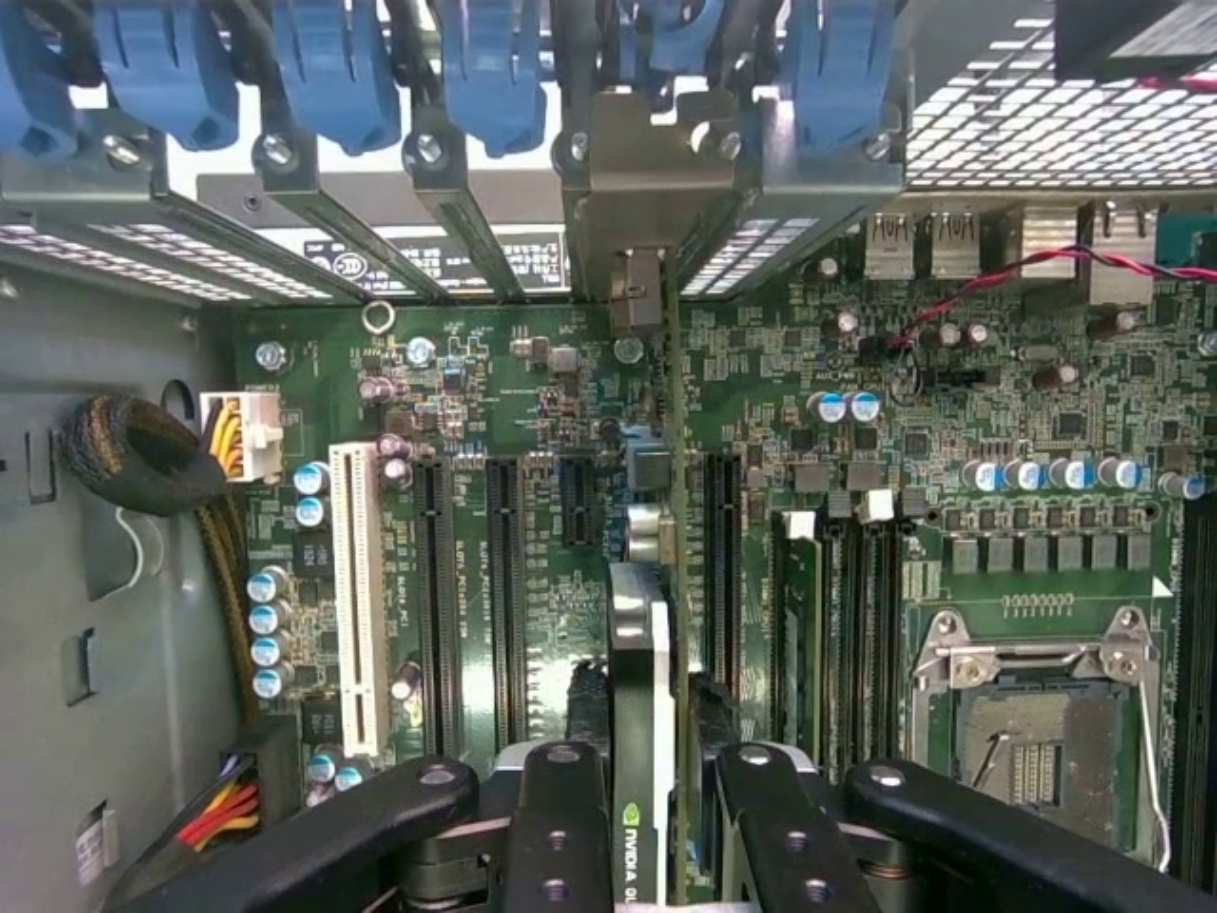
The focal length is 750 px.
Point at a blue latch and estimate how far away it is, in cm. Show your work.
Pixel: (343, 77)
Opposite edges: (286, 85), (388, 60)
Size in the image = √((388 − 286)² + (85 − 60)²) = 105 px
Physical size ≈ 1.2 cm
Depth = focal length × physical size / size in the image = 750 × 1.2 / 105 = 8.6 cm
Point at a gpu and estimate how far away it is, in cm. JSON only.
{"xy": [647, 645], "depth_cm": 14.2}
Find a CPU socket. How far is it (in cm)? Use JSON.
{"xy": [1027, 704], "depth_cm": 22.2}
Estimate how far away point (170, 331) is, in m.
0.188
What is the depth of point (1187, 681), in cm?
22.4
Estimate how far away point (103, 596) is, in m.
0.162
